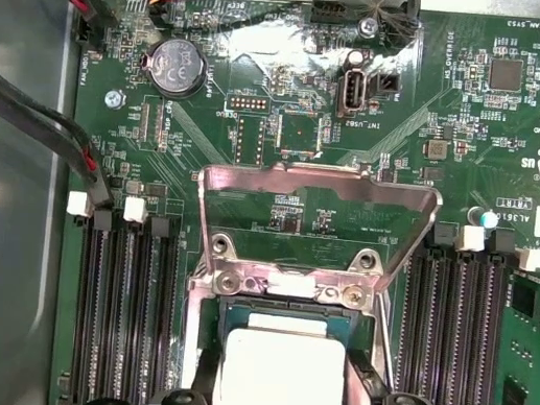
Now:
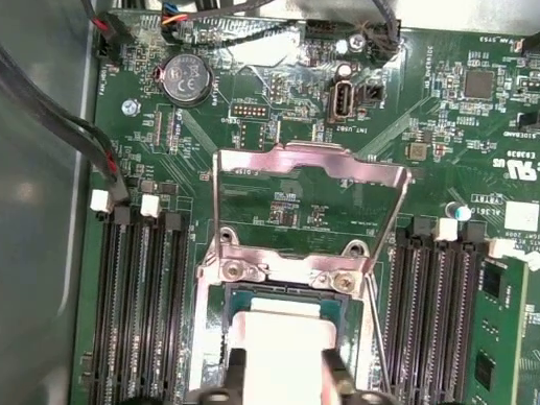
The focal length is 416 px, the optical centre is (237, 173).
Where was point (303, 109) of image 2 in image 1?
[308, 101]
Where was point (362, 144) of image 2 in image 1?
[374, 141]
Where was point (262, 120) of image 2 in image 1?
[262, 114]
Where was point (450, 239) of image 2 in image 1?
[476, 250]
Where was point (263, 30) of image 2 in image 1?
[264, 13]
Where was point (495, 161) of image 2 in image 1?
[524, 161]
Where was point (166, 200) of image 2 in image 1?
[154, 203]
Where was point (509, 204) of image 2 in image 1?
[539, 209]
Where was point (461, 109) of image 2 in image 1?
[485, 102]
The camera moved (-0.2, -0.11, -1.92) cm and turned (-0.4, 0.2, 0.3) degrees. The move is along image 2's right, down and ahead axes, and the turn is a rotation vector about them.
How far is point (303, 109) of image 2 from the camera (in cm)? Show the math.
In image 1: (308, 101)
Lens distortion: small
Corrected for the turn = (308, 101) rotated by (0.4, -0.2, -0.3) degrees = (306, 98)
Shift in y = 98 - 109 = -11 px
Pixels from centre = 98 - 173 = -75 px
Depth = (focal length * move down - pixels from centre * move ahead) / shift = (416 * (-0.11) - (-75) * (-1.92)) / (-11) = (-45.76 - 144) / (-11) = -189.76 / (-11) = 17.3 cm
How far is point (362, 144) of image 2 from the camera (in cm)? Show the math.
In image 1: (374, 141)
Lens distortion: small
Corrected for the turn = (374, 141) rotated by (0.4, -0.2, -0.3) degrees = (372, 137)
Shift in x = 372 - 362 = 10 px
Pixels from centre = 372 - 237 = 135 px
Depth = (focal length * move right - pixels from centre * move ahead) / shift = (416 * (-0.2) - 135 * (-1.92)) / 10 = (-83.2 - (-259.2)) / 10 = 176 / 10 = 17.6 cm
